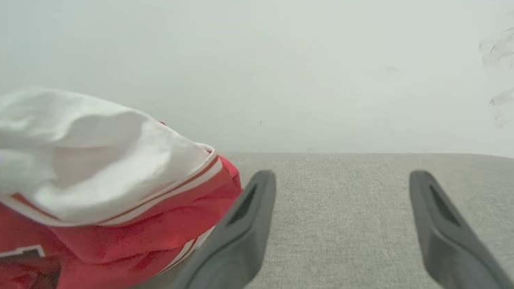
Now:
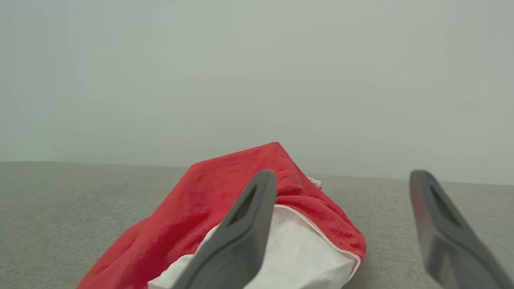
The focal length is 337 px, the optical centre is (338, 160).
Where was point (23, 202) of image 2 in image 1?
out of view
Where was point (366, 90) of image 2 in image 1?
[280, 54]
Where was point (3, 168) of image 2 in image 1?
out of view
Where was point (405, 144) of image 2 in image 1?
[327, 113]
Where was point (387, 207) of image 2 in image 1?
[294, 186]
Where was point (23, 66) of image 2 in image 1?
out of view
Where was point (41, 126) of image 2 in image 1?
out of view
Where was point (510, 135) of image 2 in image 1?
[435, 100]
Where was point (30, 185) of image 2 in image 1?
out of view
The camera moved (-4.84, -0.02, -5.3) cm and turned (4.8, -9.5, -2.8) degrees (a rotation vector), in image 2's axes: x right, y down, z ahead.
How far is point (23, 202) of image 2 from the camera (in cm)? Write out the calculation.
In image 1: out of view, so can't triangulate
Estimated depth ≈ 41.4 cm
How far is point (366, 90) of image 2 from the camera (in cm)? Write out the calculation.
In image 1: (280, 54)
Lens distortion: small
With the camera's turn undone = (280, 54) rotated by (-4.8, 9.5, 2.8) degrees = (341, 84)
Parallax in x = 341 - 366 = -25 px
Pixels from centre = 341 - 338 = 3 px
Depth = (focal length · move right - pixels from centre · move ahead) / parallax = (337 · (-4.84) - 3 · (-5.3)) / (-25) = (-1631.08 - (-15.9)) / (-25) = -1615.18 / (-25) = 64.6 cm
